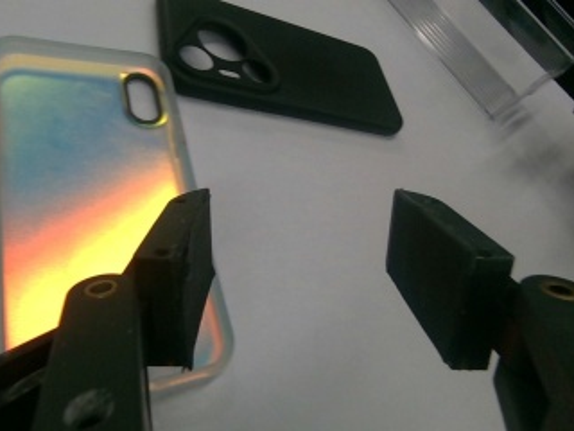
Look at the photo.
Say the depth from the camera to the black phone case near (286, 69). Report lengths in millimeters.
Approx. 234 millimeters
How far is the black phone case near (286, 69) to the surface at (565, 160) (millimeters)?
Approx. 329 millimeters
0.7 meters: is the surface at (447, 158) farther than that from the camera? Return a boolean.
False
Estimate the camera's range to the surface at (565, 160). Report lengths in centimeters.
Approx. 40.5 centimeters
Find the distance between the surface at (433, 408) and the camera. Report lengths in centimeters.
Approx. 18.4 centimeters
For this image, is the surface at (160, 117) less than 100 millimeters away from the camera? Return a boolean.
False
